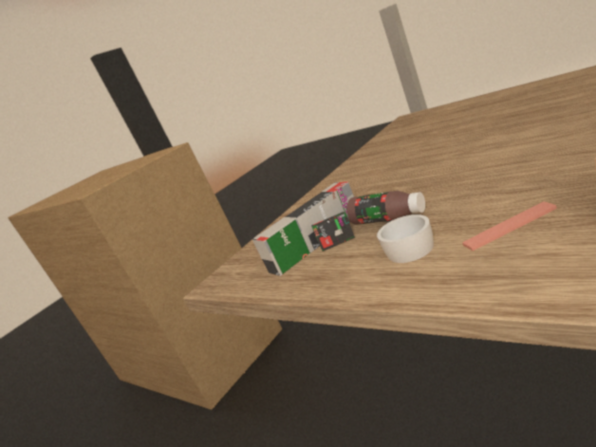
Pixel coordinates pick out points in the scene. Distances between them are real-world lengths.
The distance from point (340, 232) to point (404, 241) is 15.4 centimeters.
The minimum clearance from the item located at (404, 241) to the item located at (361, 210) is 4.8 centimeters.
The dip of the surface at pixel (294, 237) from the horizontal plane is 90 degrees.
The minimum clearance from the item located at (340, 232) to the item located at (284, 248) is 0.7 centimeters.
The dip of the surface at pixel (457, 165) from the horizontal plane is 0 degrees.
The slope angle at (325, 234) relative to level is 90 degrees.
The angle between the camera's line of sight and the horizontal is 19 degrees.
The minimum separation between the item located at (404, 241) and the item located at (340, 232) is 8.5 centimeters.
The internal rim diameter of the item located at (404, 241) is 6.0 centimeters.
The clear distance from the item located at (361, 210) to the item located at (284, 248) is 1.5 centimeters.
